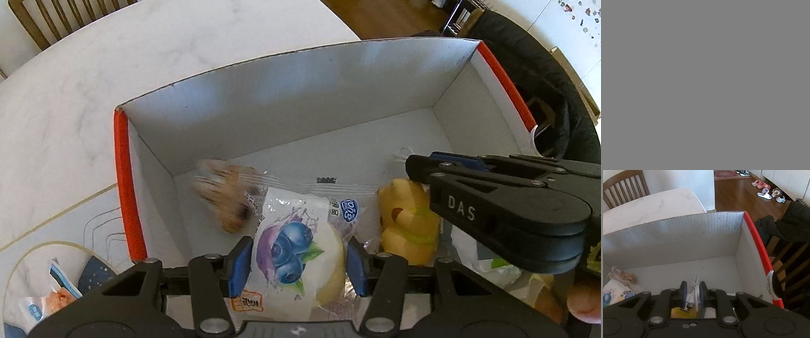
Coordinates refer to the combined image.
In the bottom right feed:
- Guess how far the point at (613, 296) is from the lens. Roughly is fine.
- 12 cm from the camera.
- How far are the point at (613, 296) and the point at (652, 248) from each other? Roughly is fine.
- approx 10 cm
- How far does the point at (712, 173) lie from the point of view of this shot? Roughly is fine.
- It's roughly 99 cm from the lens.
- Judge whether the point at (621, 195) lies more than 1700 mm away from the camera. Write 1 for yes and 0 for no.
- 0
